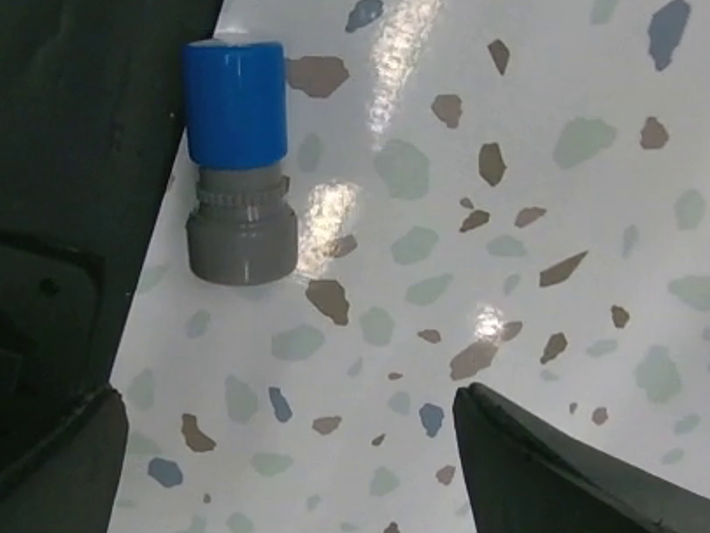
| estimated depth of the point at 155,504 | 26 centimeters |
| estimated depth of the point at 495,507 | 12 centimeters |
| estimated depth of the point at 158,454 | 25 centimeters |
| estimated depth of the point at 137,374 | 24 centimeters |
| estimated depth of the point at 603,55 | 21 centimeters |
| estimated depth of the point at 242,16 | 19 centimeters |
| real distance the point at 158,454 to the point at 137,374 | 4 centimeters |
